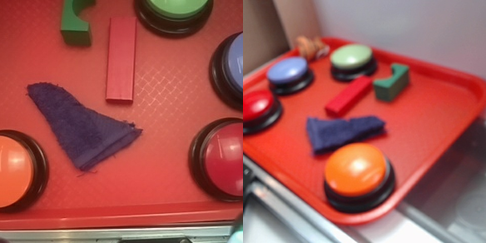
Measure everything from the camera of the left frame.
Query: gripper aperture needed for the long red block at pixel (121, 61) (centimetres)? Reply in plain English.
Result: The long red block at pixel (121, 61) is roughly 2.7 cm across.
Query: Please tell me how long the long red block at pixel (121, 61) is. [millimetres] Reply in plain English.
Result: A ruler laid along the long red block at pixel (121, 61) would read about 92 mm.
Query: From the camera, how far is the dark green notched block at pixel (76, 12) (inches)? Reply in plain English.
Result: The dark green notched block at pixel (76, 12) has a depth from the camera of 11.5 in.
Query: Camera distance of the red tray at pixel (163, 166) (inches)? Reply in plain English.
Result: The depth of the red tray at pixel (163, 166) is 11.5 in.
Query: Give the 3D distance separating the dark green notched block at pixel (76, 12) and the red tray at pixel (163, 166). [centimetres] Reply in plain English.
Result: The red tray at pixel (163, 166) lies at a distance from the dark green notched block at pixel (76, 12) of about 19.1 cm.
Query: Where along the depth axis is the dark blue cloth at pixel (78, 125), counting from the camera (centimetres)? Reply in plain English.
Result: The dark blue cloth at pixel (78, 125) appears at a camera distance of 28.5 cm.
